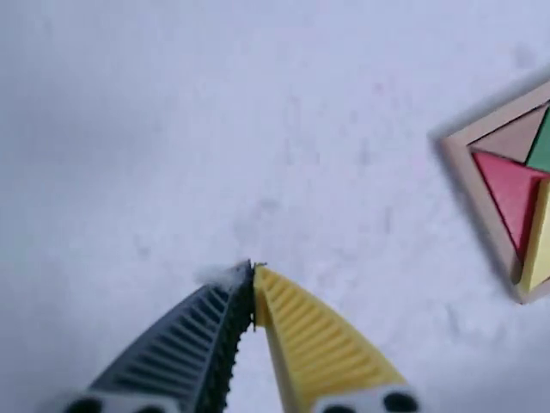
From where the picture was taken, the red triangle seen at column 509, row 194 is about 23.4cm away.
Along the camera's viewing axis, the surface at column 275, row 231 is 24.2cm out.
The photo places the tray seen at column 485, row 206 at a depth of 23.7cm.
The 3D distance between the red triangle seen at column 509, row 194 and the tray seen at column 485, row 206 comes to 1.5cm.
